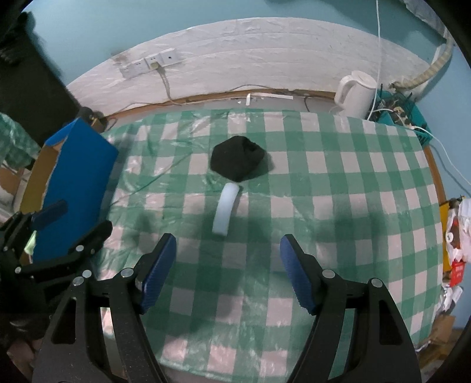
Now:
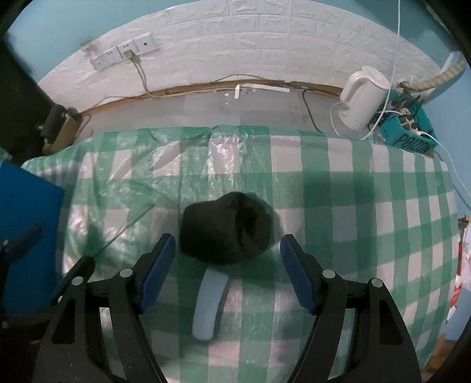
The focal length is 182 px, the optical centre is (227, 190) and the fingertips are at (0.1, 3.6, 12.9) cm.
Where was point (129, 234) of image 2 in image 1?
[173, 170]
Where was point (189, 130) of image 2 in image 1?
[216, 111]
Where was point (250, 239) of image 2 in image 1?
[251, 154]
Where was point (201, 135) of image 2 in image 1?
[223, 113]
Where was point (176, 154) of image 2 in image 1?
[208, 124]
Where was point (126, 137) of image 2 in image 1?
[173, 115]
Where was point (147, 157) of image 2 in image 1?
[189, 126]
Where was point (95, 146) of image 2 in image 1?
[147, 122]
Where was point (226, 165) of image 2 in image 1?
[238, 129]
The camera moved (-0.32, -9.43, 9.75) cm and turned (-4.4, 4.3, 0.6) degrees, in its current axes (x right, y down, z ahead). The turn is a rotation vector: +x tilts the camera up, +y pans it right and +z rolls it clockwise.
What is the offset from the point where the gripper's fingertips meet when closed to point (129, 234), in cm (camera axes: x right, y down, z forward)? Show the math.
Same point in image 1: (173, 170)
Lens distortion: too large to triangulate
Depth ≈ 16.0 cm
Right of the camera ≈ -9.9 cm
Down from the camera ≈ 4.4 cm
Offset = (right, down, depth) - fingertips = (-9.9, 4.4, 16.0) - (0.1, 3.6, 12.9) = (-10.0, 0.8, 3.1) cm
Between the fingers? no
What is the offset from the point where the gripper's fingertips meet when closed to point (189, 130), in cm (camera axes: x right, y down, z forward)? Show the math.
Same point in image 1: (216, 111)
Lens distortion: too large to triangulate
Depth ≈ 17.2 cm
Right of the camera ≈ -3.9 cm
Down from the camera ≈ -6.0 cm
Offset = (right, down, depth) - fingertips = (-3.9, -6.0, 17.2) - (0.1, 3.6, 12.9) = (-4.0, -9.6, 4.3) cm
Between the fingers? no
